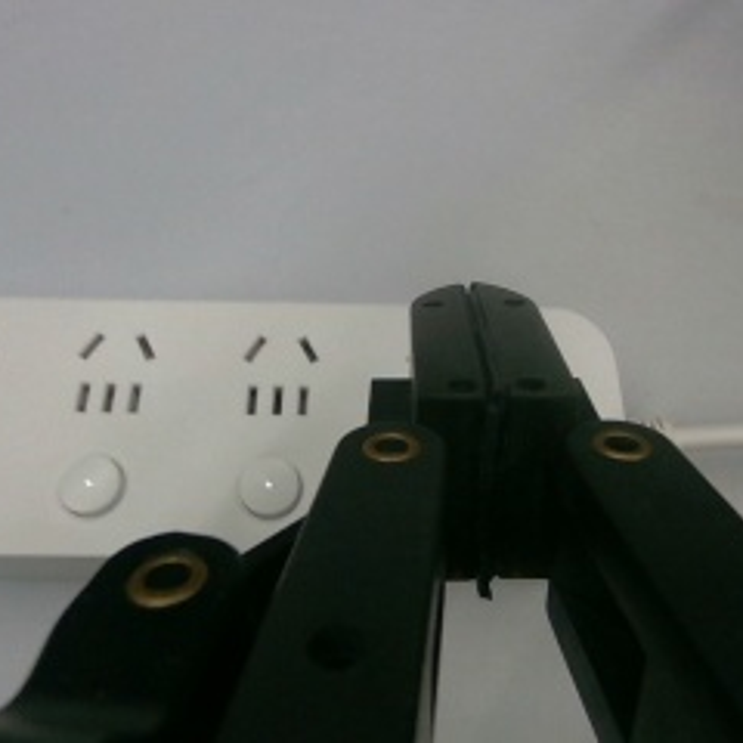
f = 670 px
For a two-finger grasp, how wide is the round white button located at (270, 478)?
0.5 in.

what is distance of the power strip to the camera
6.4 in.

